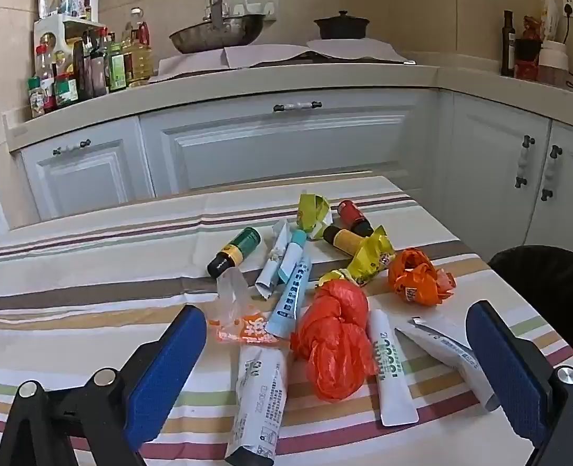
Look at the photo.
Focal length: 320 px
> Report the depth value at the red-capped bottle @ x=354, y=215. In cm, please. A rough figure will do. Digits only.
36
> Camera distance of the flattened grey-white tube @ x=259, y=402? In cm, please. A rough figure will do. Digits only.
17
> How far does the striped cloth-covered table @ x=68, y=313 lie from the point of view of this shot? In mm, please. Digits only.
272
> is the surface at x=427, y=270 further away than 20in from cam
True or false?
False.
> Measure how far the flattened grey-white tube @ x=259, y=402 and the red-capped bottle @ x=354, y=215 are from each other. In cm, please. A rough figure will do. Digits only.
24
